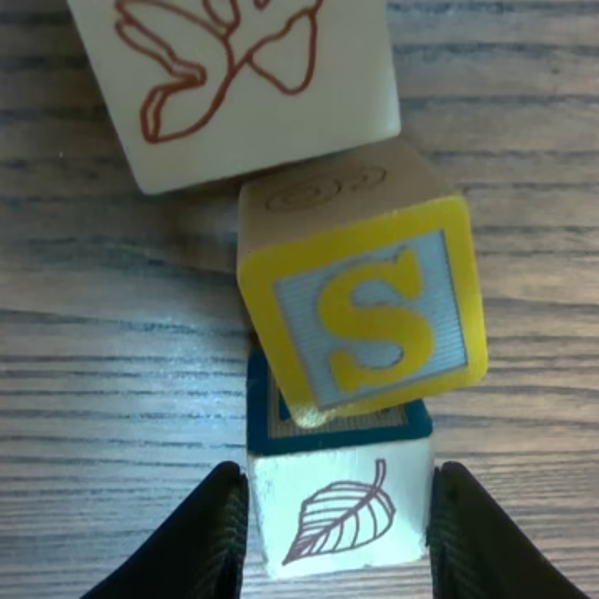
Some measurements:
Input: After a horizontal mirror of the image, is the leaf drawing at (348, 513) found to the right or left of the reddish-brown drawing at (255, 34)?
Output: Left.
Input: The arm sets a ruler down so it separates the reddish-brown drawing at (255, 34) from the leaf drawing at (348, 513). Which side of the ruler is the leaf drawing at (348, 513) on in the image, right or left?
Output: Right.
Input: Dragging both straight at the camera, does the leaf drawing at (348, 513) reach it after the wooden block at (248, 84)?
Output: Yes.
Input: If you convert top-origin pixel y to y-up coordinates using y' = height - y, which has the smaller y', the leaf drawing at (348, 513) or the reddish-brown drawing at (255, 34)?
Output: The leaf drawing.
